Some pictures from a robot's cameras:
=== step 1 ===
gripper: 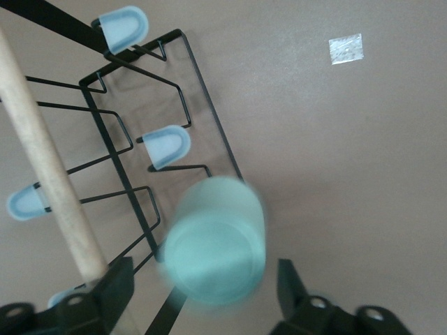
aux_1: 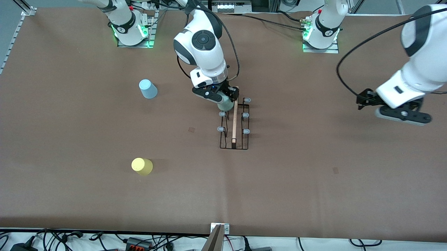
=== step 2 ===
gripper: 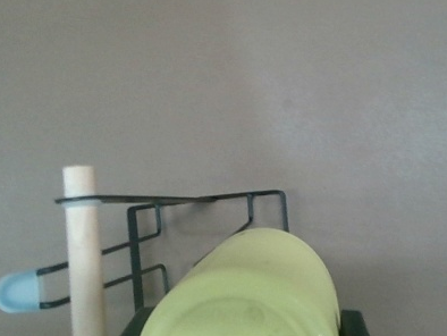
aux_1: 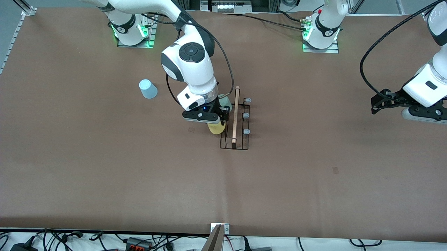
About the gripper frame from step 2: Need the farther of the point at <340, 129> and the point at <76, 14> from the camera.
point at <76, 14>
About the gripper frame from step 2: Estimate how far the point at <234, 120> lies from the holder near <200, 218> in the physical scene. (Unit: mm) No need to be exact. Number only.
85
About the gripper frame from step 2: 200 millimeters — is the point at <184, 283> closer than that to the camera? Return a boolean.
True
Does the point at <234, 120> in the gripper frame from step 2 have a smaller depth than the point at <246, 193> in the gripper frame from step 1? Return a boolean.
False
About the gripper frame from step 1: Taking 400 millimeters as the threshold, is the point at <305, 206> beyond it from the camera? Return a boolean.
False
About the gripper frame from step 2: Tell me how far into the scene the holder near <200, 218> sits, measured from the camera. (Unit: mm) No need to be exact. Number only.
365
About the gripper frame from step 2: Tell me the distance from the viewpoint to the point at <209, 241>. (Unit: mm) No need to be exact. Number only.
362
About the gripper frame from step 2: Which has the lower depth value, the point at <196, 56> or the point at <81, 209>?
point at <81, 209>
